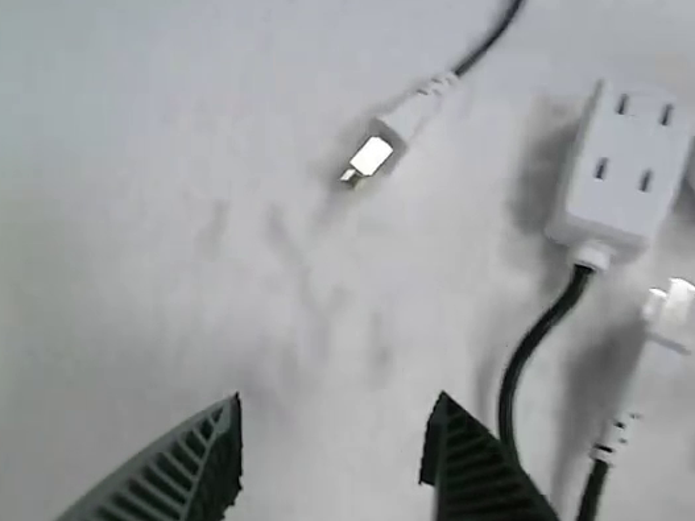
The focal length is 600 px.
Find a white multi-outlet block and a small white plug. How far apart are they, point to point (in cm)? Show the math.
White multi-outlet block: pixel (625, 166), depth: about 15.1 cm
Small white plug: pixel (397, 127), depth: about 16.0 cm
Offset across the image: about 5.6 cm
Depth offset = 16.0 - 15.1 = 0.9 cm
Distance = sqrt(offset across the image^2 + depth offset^2) = sqrt(5.6^2 + 0.9^2) = 5.7 cm
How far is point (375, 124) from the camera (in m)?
0.162
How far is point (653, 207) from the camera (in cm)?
14.8
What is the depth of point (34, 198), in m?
0.188
